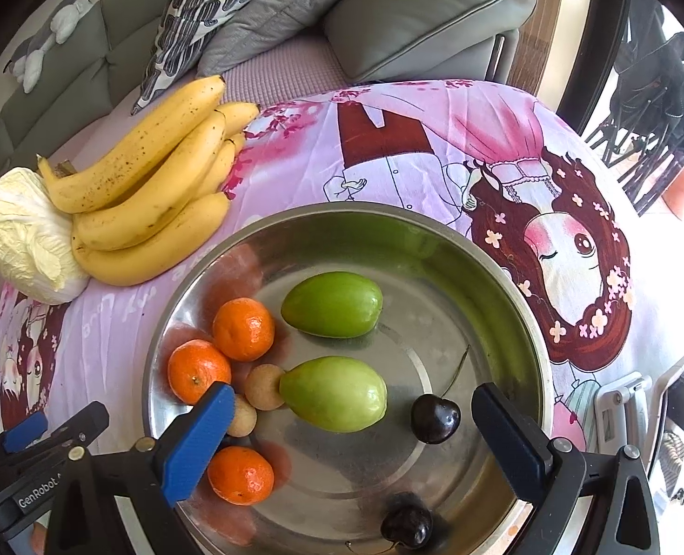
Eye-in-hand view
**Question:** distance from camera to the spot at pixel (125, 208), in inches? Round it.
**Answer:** Roughly 7 inches from the viewpoint.

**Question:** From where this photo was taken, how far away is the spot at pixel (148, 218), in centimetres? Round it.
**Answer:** The depth is 17 centimetres.

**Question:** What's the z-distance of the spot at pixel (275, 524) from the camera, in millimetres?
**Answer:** Approximately 118 millimetres.

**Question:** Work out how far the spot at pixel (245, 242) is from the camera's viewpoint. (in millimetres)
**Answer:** Close to 168 millimetres.

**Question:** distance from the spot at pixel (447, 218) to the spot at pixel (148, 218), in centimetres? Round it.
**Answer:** Roughly 21 centimetres in a straight line.

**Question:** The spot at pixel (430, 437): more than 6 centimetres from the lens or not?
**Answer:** yes

